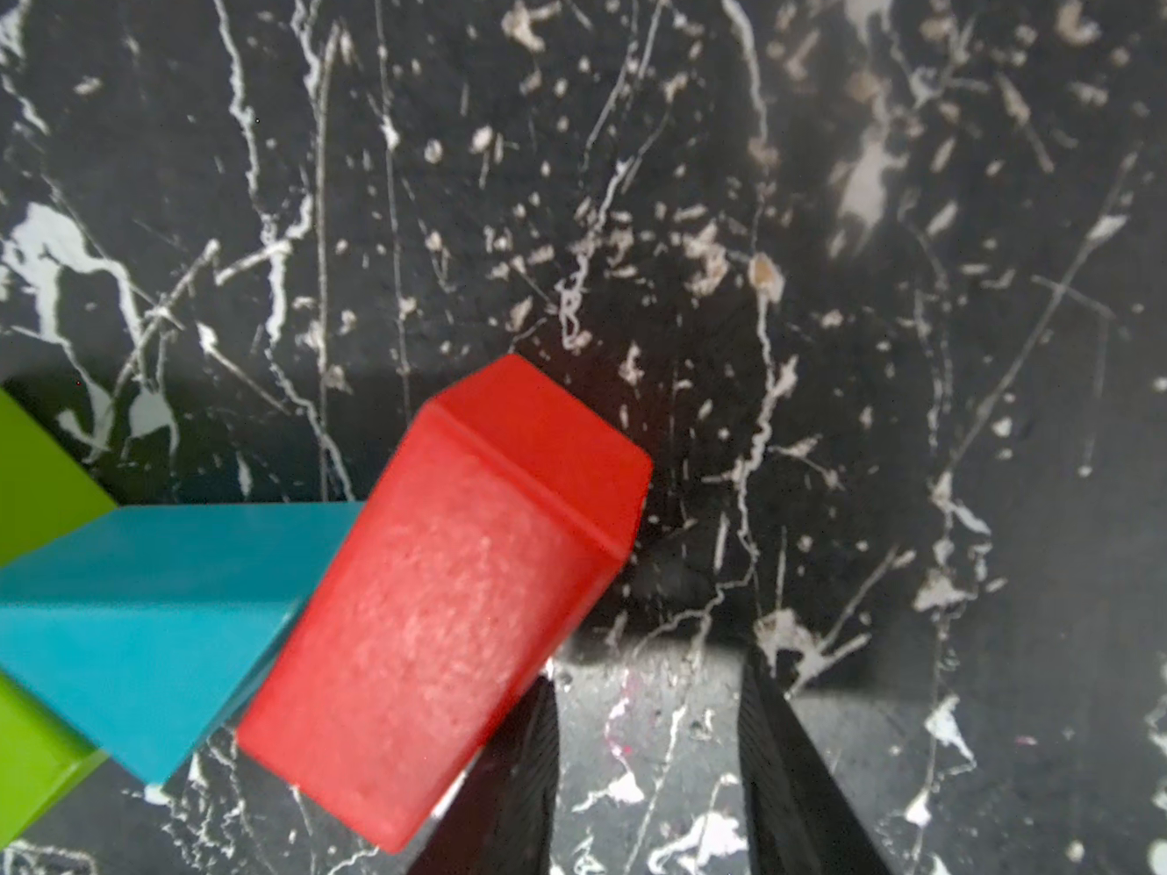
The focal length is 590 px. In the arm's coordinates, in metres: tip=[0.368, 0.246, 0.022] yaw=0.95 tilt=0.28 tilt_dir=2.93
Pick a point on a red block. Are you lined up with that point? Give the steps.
Red block: at (485, 550)
Going straight down, the gripper lands at: (689, 671)
Gap right in the picture ≈ -0.023 m
Gap up in the picture ≈ 0.035 m
Picture right, in the arm's axes = (cos(yaw), sin(yaw)) = (cos(0.95), sin(0.95)) = (0.582, 0.813)
Picture up, in the arm's axes = (-sin(yaw), cos(yaw)) = (-0.813, 0.582)
Move = gap right · picture right + gap up · picture up = -0.023 · (0.582, 0.813) + 0.035 · (-0.813, 0.582) = (-0.042, 0.002) m
Target = tip + move = (0.368, 0.246) + (-0.042, 0.002) = (0.326, 0.248) m
Distance to move = √((-0.042)² + 0.002²) = 0.042 m
Lined up (within 0.02 m)? 0.042 ≥ 0.02, so no
